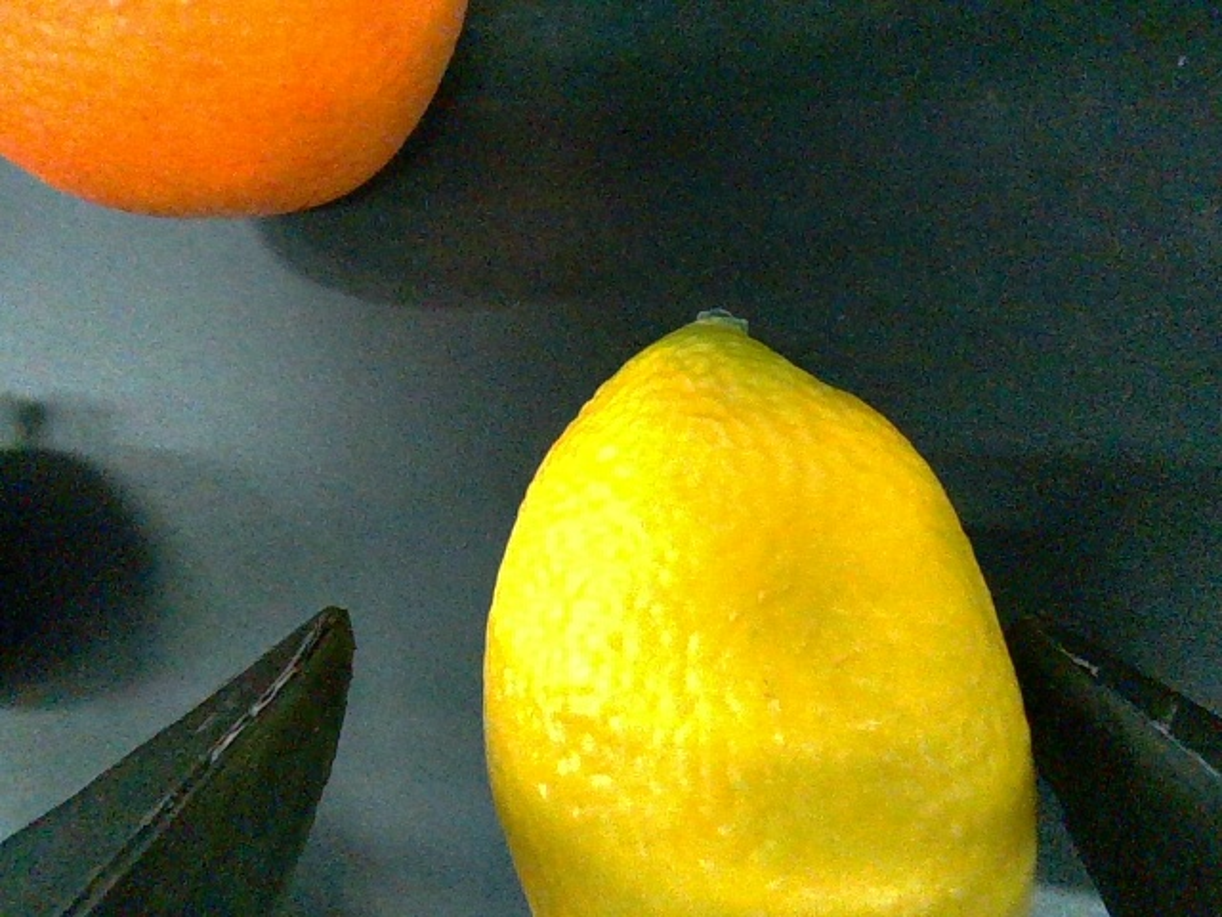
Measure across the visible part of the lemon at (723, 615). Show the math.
Real size ≈ 5.3 cm
Edge pixels: (489, 615), (995, 615)
Size in the image = 995 - 489 = 506 px
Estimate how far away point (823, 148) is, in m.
0.134
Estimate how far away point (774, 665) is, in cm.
6.8
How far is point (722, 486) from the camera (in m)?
0.072
